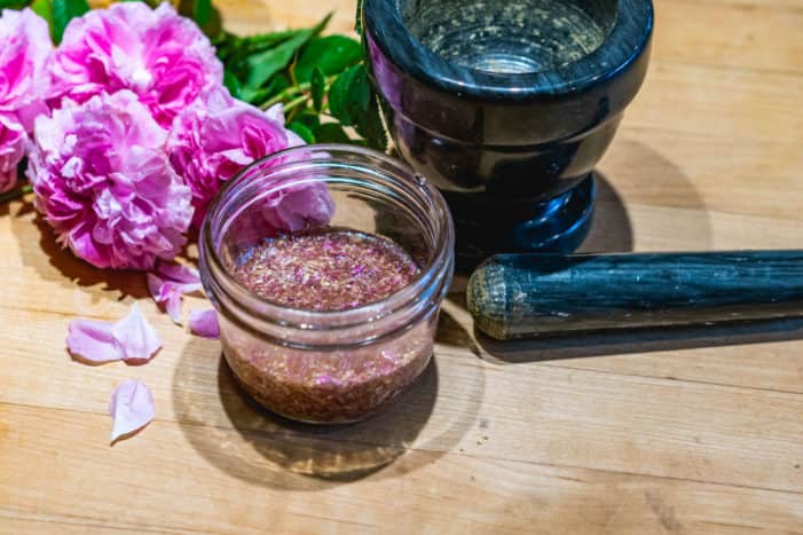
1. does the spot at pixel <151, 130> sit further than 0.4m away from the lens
Yes.
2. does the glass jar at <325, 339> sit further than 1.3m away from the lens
No.
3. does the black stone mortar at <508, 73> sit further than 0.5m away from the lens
Yes.
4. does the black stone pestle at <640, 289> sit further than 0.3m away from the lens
Yes.
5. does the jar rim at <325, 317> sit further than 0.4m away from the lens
Yes.
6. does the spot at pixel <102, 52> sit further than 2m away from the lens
No.
